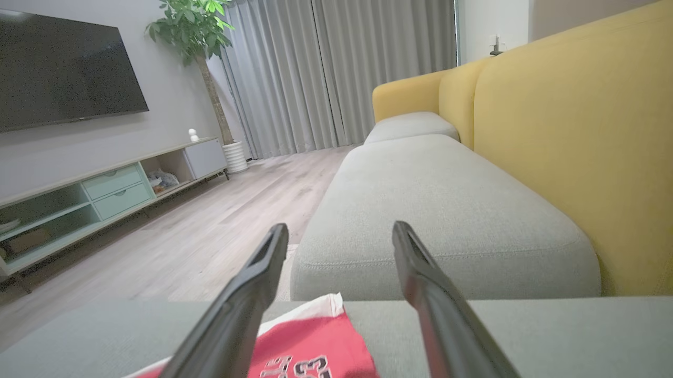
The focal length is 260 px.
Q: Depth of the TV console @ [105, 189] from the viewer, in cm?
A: 172.1
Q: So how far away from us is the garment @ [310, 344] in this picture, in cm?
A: 26.6
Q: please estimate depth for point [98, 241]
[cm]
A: 187.5
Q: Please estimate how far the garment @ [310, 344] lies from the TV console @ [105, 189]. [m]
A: 2.142
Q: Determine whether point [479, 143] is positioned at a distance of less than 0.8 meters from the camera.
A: no
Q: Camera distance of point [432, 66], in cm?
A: 294.5
